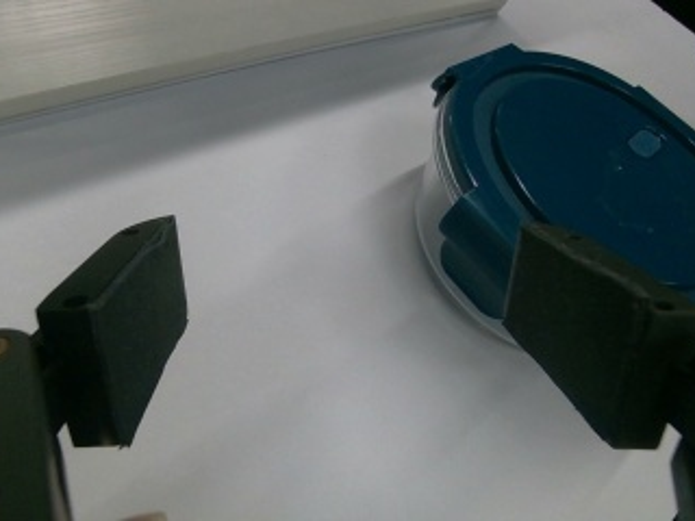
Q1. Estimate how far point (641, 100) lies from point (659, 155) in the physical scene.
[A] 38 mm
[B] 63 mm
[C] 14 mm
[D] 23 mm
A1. [A]

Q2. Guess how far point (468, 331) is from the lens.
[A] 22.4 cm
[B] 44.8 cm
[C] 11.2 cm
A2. [A]

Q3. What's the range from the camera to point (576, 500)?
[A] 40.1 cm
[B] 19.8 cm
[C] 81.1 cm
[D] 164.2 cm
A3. [B]

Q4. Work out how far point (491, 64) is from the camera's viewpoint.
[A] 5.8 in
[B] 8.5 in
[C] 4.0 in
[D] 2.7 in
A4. [B]

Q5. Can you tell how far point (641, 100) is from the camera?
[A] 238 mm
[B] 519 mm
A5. [A]

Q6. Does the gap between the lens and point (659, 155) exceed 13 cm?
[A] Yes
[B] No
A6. [A]

